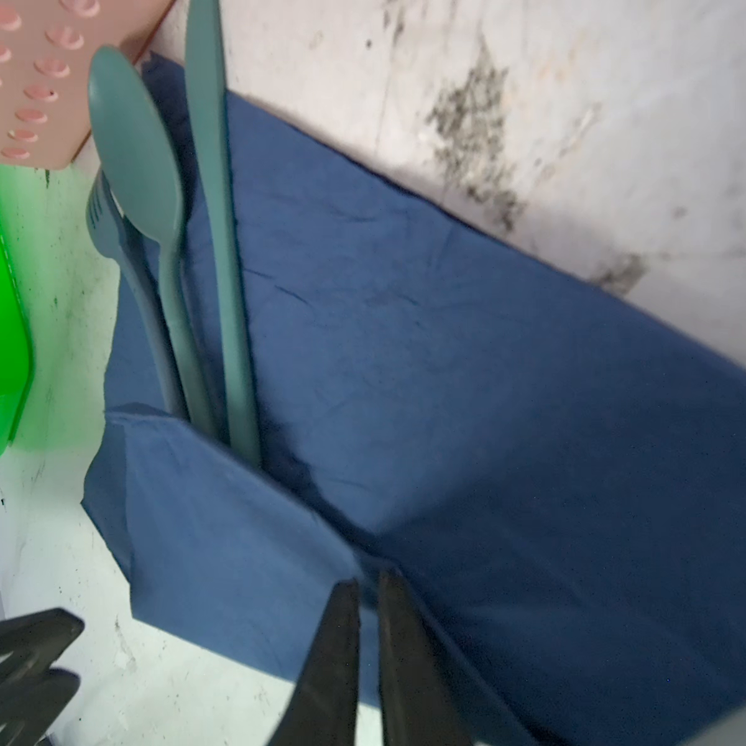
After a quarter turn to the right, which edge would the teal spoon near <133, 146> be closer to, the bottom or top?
top

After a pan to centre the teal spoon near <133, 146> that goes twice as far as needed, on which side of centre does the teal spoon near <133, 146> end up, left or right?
right

